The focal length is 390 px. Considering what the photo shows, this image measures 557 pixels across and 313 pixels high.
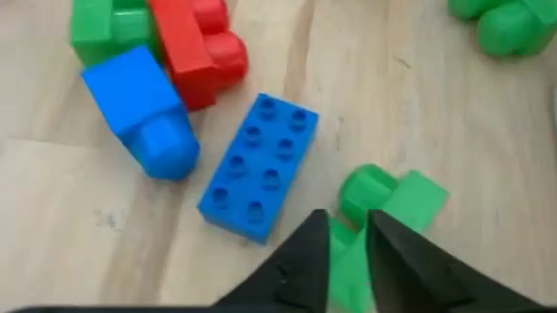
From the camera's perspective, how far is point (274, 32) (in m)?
0.23

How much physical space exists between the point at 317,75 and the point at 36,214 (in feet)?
0.50

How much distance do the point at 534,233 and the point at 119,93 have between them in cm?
20.3

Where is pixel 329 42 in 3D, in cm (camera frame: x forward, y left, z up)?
(22.8, -3.0, 6.7)

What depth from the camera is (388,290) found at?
0.262 feet

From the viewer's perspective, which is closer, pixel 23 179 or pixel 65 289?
pixel 65 289

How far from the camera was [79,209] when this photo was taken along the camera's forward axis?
187mm

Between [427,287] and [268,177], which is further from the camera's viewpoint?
[268,177]

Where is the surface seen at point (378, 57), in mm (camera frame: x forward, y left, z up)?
(223, -58, 57)

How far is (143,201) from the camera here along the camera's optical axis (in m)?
0.19

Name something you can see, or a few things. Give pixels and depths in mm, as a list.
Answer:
- small green brick [384,198]: 155 mm

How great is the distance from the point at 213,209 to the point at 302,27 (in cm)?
12.6

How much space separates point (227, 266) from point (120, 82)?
0.310 ft

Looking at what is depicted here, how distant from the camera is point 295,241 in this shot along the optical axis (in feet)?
0.27

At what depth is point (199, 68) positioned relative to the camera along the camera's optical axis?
7.20 inches

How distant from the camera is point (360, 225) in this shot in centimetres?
16.5

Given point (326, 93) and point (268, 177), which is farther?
point (326, 93)

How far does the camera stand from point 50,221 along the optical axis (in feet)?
0.61
